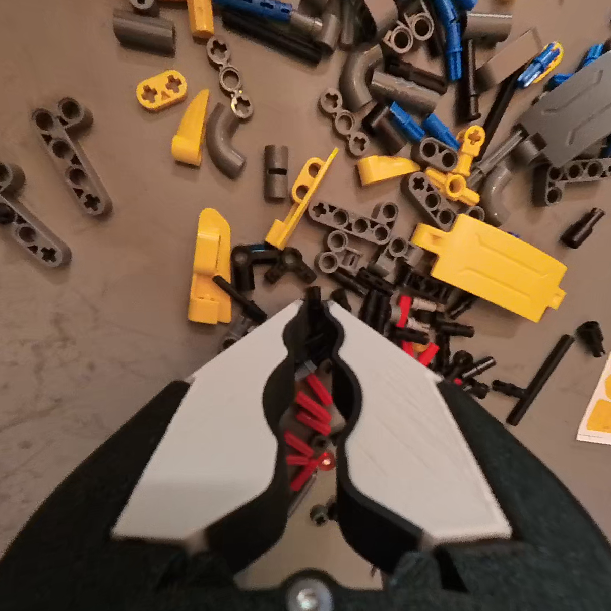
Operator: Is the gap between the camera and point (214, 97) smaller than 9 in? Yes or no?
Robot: yes
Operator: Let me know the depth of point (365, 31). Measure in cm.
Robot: 13.5
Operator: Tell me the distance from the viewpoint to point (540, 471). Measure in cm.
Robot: 7.0
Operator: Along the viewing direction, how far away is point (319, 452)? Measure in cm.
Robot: 16.6
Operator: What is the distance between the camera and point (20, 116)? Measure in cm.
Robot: 13.3
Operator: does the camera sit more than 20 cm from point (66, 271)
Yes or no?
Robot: no
